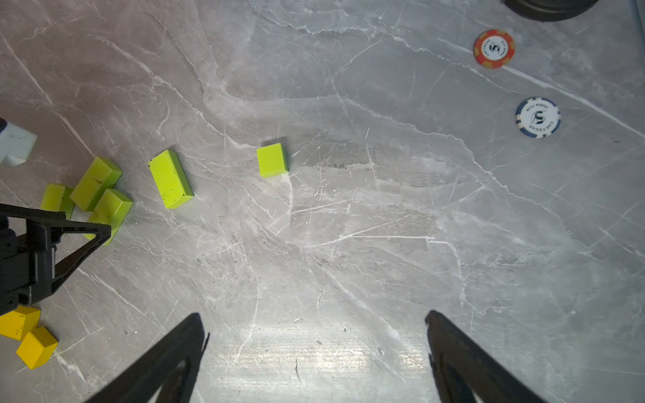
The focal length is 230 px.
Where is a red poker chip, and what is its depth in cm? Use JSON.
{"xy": [494, 47], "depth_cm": 24.9}
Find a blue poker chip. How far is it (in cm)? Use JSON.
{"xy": [538, 116], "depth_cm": 23.6}
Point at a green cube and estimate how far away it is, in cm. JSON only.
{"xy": [272, 160], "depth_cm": 25.5}
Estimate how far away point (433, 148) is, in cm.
24.8
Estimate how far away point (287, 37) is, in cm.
28.6
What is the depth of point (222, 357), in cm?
25.7
